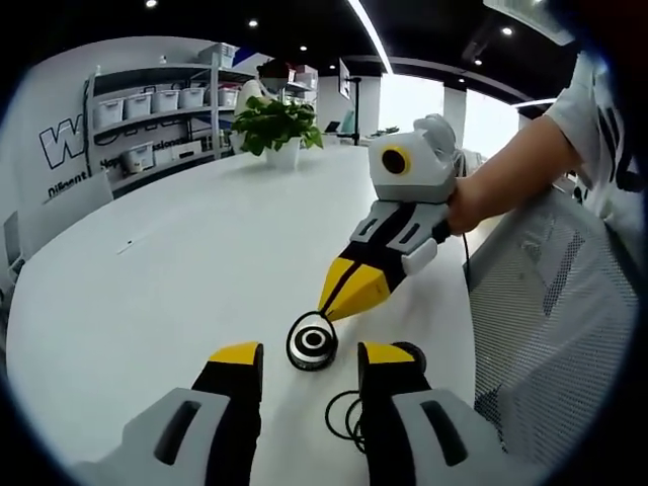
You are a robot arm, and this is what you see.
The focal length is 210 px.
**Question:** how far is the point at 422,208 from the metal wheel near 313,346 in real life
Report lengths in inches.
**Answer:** Approximately 5.9 in.

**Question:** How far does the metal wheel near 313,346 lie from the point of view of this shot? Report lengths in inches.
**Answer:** Approximately 6.3 in.

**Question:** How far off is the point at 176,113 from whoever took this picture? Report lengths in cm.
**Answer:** Approximately 145.0 cm.

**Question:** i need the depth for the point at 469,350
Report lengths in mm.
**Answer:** Approximately 164 mm.

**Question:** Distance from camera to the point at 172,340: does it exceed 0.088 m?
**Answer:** Yes.

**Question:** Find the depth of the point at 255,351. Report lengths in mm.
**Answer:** Approximately 94 mm.

